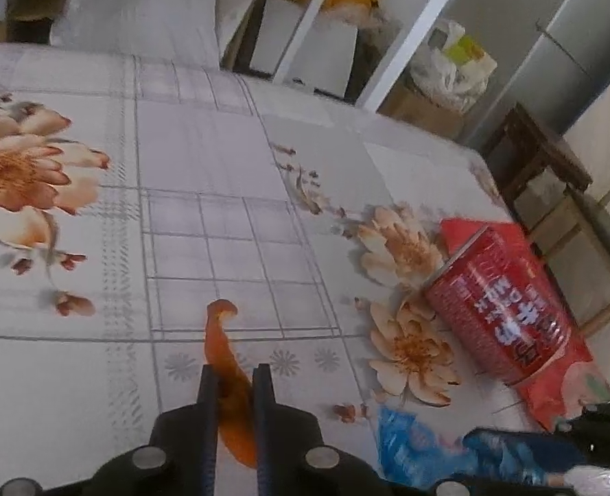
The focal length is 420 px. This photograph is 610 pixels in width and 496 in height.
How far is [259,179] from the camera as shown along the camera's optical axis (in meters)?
0.274

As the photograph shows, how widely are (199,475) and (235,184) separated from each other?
20.8 centimetres

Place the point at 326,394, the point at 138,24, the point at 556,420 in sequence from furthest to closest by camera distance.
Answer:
the point at 138,24 > the point at 556,420 > the point at 326,394

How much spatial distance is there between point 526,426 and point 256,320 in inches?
8.04

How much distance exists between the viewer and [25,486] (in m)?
0.058

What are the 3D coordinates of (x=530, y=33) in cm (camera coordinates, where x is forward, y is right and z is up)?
(139.3, 95.8, 87.7)

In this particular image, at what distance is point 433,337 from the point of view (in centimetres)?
25.4

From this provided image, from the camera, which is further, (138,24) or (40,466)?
(138,24)

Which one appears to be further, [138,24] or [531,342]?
[138,24]

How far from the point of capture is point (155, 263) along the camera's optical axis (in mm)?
195

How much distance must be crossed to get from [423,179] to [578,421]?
10.71 inches

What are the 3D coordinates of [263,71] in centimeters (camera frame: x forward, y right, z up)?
(136.2, -12.7, 61.2)

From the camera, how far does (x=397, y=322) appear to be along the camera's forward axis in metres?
0.247

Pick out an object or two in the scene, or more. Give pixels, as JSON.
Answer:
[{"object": "orange peel", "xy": [228, 381]}]

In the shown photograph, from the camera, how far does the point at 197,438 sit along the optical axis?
0.269 ft

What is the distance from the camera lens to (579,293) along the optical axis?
144.2 centimetres

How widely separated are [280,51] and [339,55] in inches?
8.60

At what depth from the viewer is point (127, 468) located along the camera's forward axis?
0.225 feet
